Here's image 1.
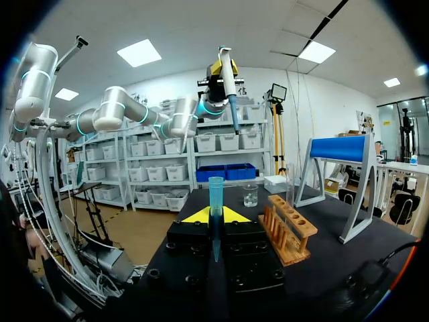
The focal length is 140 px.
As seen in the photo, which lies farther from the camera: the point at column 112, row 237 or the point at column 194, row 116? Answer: the point at column 112, row 237
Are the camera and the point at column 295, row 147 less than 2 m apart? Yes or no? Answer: no
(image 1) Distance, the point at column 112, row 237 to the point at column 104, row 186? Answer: 1.63 m
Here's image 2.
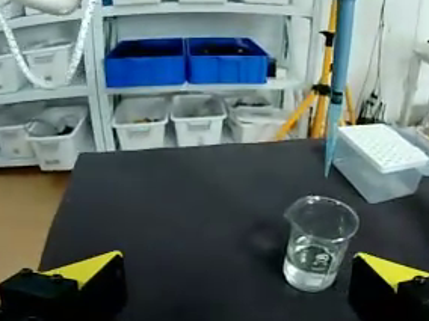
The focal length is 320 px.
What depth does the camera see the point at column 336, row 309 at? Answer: 0.28 m
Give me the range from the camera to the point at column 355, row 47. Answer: 2.19 m
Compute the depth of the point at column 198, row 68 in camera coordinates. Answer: 1.53 m
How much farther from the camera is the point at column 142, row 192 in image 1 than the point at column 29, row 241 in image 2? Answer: 0.81 m
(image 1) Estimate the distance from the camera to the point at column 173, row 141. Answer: 2.05 m
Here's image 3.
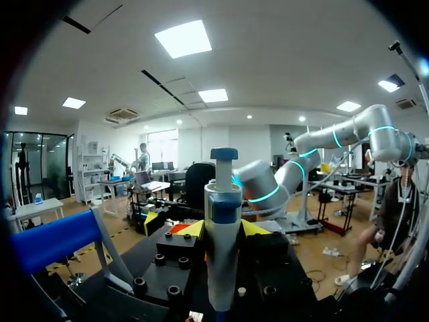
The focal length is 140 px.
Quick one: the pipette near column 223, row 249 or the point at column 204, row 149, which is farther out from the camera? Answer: the point at column 204, row 149
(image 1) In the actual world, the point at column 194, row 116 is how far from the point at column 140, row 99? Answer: 2.70 m
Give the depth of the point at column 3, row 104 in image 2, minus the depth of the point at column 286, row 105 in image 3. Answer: -1.51 m
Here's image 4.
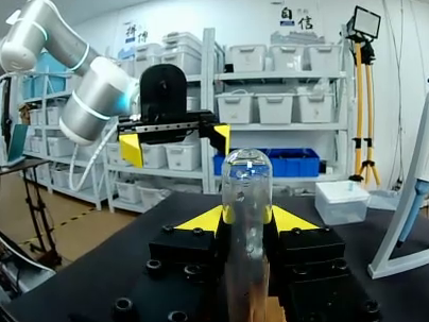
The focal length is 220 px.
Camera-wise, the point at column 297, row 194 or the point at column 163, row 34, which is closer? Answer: the point at column 297, row 194
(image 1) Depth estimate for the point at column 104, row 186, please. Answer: 2.31 m
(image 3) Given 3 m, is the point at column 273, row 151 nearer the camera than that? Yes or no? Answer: no
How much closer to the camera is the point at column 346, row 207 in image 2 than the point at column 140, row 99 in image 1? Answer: 2.21 m
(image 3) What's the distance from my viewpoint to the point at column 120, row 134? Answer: 4.38 m
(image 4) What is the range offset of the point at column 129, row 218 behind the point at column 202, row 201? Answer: 1.53 m
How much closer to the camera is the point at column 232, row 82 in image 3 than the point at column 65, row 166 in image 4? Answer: 0.38 m
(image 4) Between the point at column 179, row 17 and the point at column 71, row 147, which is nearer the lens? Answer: the point at column 179, row 17
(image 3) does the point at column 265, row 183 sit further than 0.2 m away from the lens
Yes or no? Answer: yes
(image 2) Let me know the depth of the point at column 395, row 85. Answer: 2.44 m
